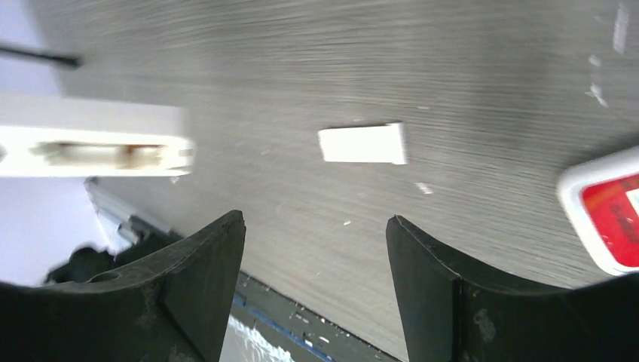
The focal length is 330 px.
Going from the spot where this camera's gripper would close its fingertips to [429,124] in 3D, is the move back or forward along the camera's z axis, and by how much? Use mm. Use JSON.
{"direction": "forward", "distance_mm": 37}

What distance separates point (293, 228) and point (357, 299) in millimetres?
86

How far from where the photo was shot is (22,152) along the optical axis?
0.436 ft

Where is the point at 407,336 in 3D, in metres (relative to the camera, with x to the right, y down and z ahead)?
(0.030, 0.054, 0.114)

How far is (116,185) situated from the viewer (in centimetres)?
57.4

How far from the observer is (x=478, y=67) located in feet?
0.525

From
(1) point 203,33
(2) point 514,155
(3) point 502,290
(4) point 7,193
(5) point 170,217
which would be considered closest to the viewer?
(3) point 502,290

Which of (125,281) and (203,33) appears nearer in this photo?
(125,281)

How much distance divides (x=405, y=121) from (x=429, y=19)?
0.055 metres

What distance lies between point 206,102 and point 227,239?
0.226m

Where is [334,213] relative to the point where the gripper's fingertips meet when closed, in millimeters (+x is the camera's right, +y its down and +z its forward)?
(14, 8, 114)

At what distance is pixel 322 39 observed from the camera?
20.6cm

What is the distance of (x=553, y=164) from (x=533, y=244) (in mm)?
48

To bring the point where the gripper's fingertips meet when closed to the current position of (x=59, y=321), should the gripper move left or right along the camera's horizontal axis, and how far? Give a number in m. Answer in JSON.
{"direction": "left", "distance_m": 0.036}

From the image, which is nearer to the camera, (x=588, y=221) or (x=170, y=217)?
(x=588, y=221)

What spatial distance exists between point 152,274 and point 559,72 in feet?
0.566

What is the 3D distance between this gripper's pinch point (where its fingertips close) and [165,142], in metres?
0.078

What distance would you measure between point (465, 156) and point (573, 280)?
0.087 meters

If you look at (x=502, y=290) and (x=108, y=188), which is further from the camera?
(x=108, y=188)

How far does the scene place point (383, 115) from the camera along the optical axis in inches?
7.96

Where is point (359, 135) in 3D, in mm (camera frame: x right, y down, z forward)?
(26, -31, 218)

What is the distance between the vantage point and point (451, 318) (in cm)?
7.5

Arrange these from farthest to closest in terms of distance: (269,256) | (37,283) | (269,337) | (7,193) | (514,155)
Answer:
(37,283) → (7,193) → (269,337) → (269,256) → (514,155)

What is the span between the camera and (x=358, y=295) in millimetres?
288

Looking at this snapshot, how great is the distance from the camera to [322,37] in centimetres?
20.6

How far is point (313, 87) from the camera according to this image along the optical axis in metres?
0.226

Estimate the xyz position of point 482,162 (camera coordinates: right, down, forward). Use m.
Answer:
(0.088, -0.011, 0.177)
